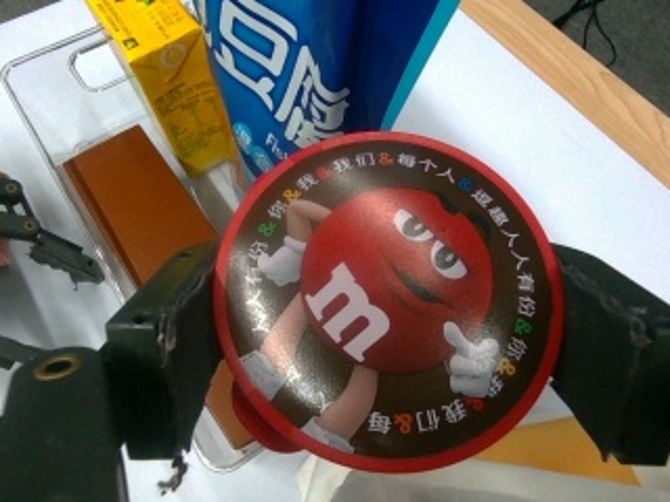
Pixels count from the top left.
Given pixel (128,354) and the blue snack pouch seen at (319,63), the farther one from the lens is the blue snack pouch seen at (319,63).
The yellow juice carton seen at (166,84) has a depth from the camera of 9.4 inches.
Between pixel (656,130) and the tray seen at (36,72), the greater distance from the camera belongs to pixel (656,130).
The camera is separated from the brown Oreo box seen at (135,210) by 9.5 inches.
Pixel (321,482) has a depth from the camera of 8.5 inches.
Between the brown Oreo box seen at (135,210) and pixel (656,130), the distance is 15.7 inches.
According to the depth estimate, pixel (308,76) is 6.0 inches from the camera.
